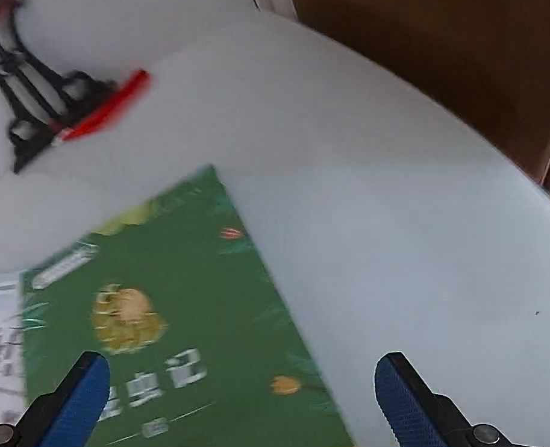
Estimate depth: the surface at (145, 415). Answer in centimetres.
about 15.1 cm
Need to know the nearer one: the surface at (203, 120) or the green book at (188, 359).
the green book at (188, 359)
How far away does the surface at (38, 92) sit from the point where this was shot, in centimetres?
about 32.9 cm
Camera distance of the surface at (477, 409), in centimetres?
about 11.9 cm
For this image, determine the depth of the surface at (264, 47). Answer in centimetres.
about 32.6 cm
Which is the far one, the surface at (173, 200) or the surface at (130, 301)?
the surface at (173, 200)
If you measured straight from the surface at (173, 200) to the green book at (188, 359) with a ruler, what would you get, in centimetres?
about 10.4 cm
